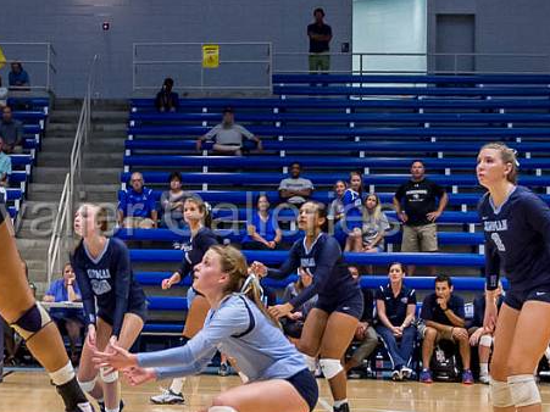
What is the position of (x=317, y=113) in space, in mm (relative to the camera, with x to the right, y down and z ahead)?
(788, -1743, 18644)

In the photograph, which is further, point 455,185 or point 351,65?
point 351,65

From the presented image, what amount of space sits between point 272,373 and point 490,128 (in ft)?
46.8

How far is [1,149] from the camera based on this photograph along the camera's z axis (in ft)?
51.2

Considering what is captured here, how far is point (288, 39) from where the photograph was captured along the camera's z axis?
20332 mm

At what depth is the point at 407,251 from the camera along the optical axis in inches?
560

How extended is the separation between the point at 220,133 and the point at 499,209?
11.2 metres

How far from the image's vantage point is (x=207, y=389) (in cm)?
1011

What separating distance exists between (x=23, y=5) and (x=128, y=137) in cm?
466

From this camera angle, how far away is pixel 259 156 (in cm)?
1683

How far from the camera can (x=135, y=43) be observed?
2000 centimetres

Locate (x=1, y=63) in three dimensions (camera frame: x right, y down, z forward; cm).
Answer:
(-553, -289, 1927)

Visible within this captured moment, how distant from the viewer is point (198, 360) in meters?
4.32

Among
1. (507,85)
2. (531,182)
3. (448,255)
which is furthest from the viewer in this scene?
(507,85)

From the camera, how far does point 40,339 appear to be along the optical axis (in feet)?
14.8

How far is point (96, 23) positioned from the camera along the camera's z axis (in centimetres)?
2005

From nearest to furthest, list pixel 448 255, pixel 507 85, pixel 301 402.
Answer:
1. pixel 301 402
2. pixel 448 255
3. pixel 507 85

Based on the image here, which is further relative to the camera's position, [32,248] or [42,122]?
[42,122]

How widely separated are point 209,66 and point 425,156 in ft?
15.9

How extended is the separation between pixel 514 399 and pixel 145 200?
30.8 ft

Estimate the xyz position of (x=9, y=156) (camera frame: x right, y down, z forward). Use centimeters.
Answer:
(-435, -81, 1556)

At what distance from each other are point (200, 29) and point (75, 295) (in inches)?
381

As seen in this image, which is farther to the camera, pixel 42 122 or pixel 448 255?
pixel 42 122
